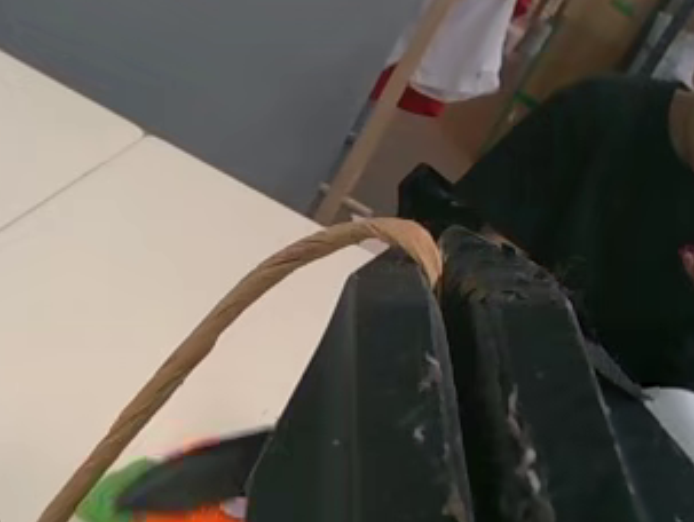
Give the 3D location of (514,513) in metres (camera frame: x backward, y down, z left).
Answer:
(-0.061, 0.017, -0.011)

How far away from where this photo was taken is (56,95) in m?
0.752

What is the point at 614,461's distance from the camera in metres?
0.063

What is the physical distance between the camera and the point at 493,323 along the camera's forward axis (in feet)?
0.244

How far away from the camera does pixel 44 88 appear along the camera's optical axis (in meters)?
0.749

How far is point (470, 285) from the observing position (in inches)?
3.19

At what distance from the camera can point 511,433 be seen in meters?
0.064

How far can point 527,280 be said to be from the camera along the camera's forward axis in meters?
0.081

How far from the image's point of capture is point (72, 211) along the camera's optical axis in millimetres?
600

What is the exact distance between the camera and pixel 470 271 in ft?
0.273

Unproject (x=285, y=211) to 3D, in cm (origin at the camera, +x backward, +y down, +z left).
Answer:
(-77.1, -4.2, 5.2)
